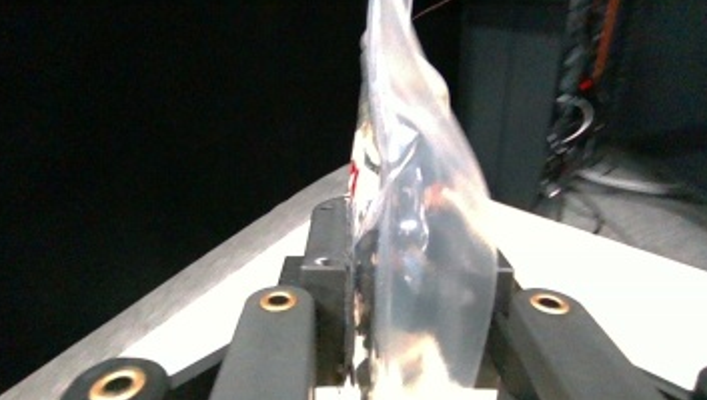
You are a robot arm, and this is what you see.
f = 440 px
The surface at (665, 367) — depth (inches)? 10.5 inches
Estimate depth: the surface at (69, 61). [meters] 0.573 meters
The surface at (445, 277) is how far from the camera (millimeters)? 64 millimeters
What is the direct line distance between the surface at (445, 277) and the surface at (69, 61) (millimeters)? 675 millimeters
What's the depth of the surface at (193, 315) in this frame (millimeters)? 341 millimeters
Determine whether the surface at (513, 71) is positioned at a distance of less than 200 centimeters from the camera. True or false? true
